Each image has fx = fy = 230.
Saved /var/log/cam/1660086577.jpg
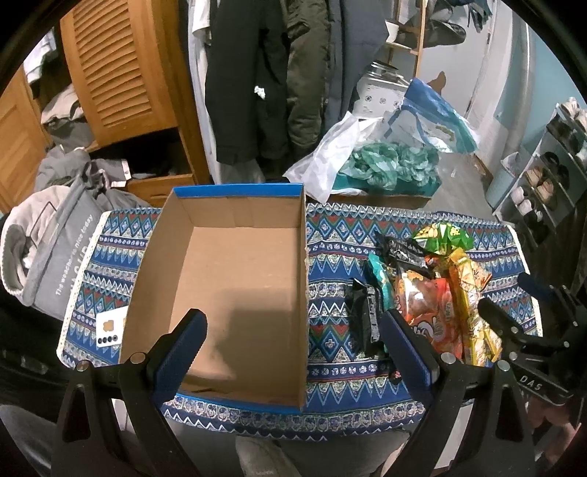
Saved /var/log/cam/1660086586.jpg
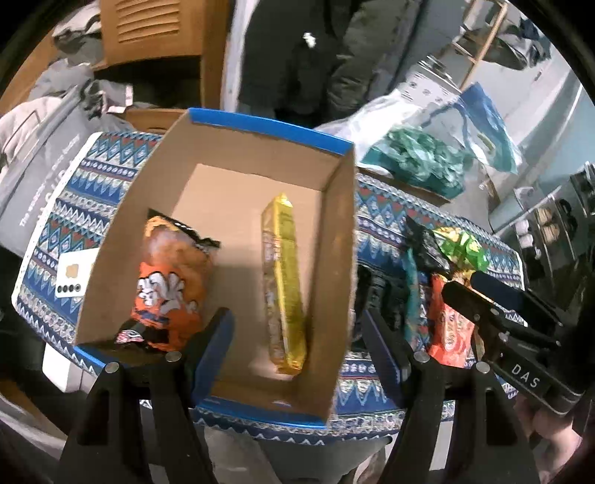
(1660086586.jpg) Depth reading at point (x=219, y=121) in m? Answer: 0.252 m
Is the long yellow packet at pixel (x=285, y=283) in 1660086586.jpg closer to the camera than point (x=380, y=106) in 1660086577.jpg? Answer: Yes
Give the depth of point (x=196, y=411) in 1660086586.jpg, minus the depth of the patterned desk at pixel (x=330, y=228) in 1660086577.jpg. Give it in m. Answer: -0.217 m
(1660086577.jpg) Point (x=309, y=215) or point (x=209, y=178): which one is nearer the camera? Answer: Point (x=309, y=215)
